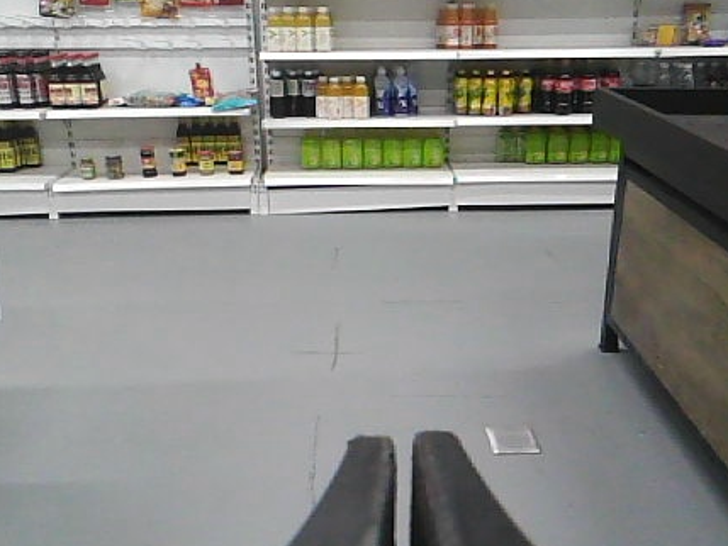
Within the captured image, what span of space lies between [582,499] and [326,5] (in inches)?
114.53

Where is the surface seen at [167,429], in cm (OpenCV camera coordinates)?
(-47.9, 38.4, 206.4)

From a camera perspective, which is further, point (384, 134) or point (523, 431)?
point (384, 134)

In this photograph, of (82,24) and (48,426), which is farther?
(82,24)

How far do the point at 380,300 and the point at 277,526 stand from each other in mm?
1265

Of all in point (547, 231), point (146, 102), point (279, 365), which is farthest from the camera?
point (146, 102)

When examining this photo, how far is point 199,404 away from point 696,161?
4.385 feet

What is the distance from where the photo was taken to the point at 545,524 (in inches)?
65.47

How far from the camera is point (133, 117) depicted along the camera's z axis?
13.380 feet

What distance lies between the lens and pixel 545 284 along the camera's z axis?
2.983 m

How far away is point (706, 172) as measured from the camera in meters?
1.520

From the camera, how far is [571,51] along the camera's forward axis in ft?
12.500

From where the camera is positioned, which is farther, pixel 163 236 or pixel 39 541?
pixel 163 236

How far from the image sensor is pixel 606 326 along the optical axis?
2.407 m

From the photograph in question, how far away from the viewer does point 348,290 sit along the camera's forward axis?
2.972m

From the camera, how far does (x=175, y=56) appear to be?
4.064 meters

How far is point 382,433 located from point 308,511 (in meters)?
0.345

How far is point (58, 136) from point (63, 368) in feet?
6.717

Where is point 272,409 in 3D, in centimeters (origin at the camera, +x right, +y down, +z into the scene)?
(-23.5, 35.1, 215.5)

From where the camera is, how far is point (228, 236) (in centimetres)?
361.3

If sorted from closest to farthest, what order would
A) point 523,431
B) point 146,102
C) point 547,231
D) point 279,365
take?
1. point 523,431
2. point 279,365
3. point 547,231
4. point 146,102

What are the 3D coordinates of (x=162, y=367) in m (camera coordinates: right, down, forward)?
(-0.573, 0.269, 2.407)

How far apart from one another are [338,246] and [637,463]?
183.0 cm
